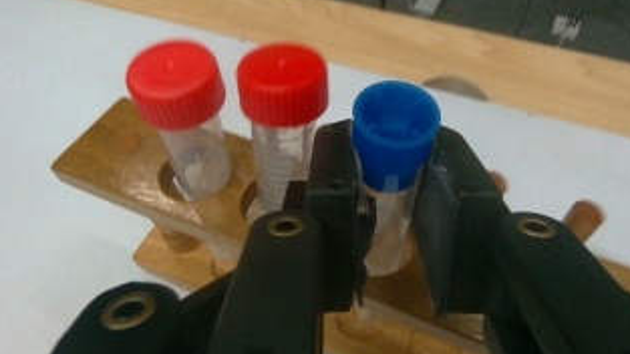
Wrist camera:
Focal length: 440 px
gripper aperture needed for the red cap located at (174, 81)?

2 centimetres.

